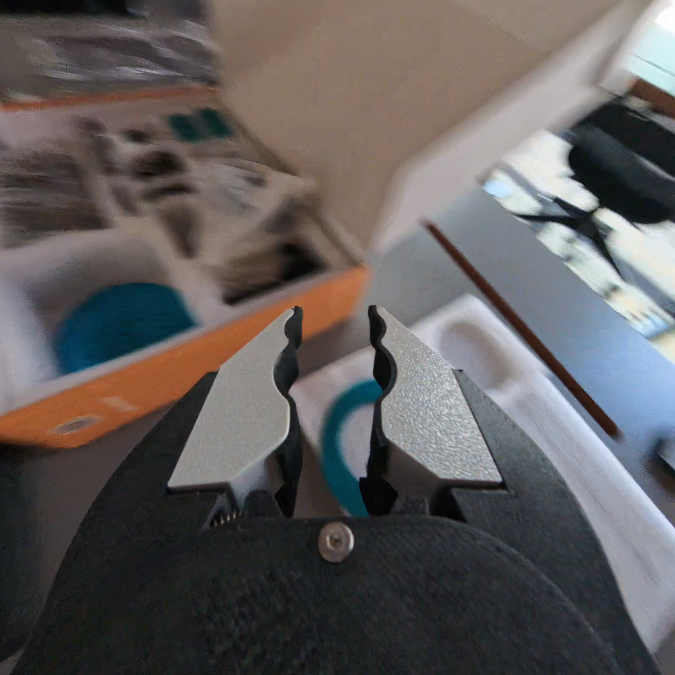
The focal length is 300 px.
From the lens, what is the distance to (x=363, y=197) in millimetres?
291

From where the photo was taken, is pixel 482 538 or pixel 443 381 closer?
pixel 482 538

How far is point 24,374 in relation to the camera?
0.204 metres

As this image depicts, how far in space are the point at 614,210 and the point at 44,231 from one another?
1.657 m

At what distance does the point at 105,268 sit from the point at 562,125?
17.94 inches

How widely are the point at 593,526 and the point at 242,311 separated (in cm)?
37.1

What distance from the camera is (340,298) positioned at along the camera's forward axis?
28.8 centimetres

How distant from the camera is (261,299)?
10.07 inches

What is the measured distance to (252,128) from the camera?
1.164 feet

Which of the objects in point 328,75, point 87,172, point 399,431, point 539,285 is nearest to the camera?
point 399,431

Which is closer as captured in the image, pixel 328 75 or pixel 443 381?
pixel 443 381

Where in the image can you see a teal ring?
[339,452]

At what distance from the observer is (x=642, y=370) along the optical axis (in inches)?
14.66

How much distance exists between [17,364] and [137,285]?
12.6cm

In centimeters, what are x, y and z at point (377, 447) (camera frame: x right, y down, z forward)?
(1.0, 2.8, 7.5)

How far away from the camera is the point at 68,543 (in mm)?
216

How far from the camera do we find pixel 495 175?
1.845 meters

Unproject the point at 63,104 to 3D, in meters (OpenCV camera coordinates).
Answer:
(-0.291, -0.248, 0.316)
